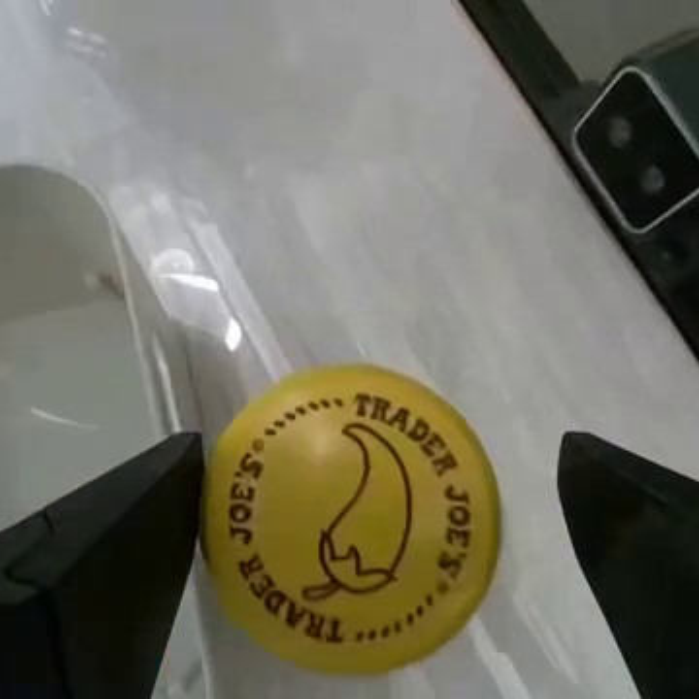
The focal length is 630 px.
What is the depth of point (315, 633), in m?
0.088
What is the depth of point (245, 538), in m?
0.091
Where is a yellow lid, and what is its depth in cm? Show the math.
Pixel: (350, 534)
Opposite edges: (204, 519), (498, 519)
Apparent span = 498 - 204 = 294 px
Real span ~ 4.3 cm
Depth = focal length * real span / apparent span = 630 * 4.3 / 294 = 9.2 cm
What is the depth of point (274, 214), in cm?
22.9
